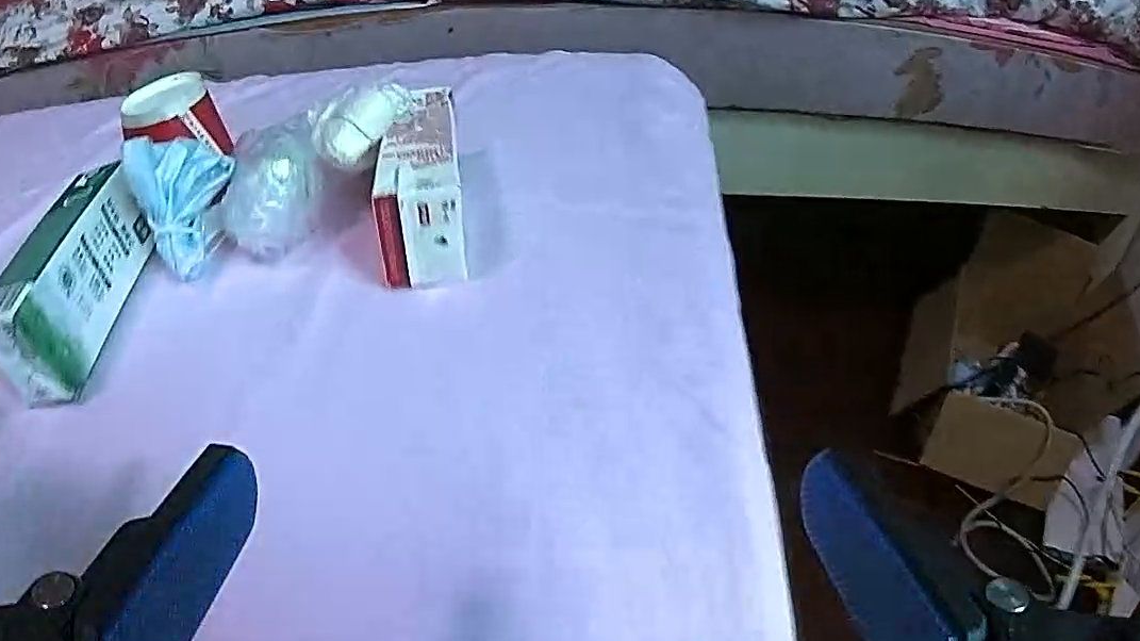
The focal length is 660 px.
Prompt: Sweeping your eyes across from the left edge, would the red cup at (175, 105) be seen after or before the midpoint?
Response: before

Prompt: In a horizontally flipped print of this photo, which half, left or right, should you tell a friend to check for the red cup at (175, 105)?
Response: right

